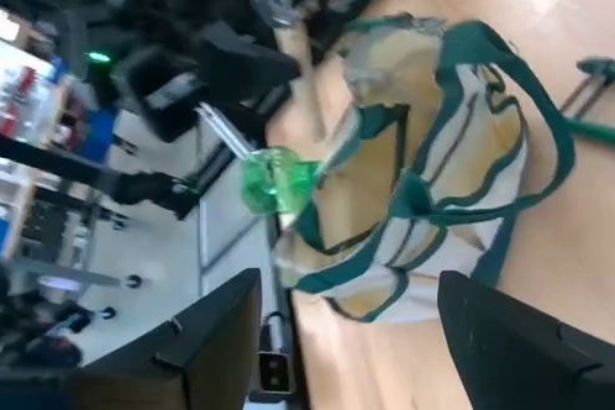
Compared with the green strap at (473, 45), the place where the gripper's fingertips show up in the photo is lower.
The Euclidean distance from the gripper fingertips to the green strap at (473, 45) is 0.164m.
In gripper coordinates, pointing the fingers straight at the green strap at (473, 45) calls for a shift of 0.071m right and 0.068m up.
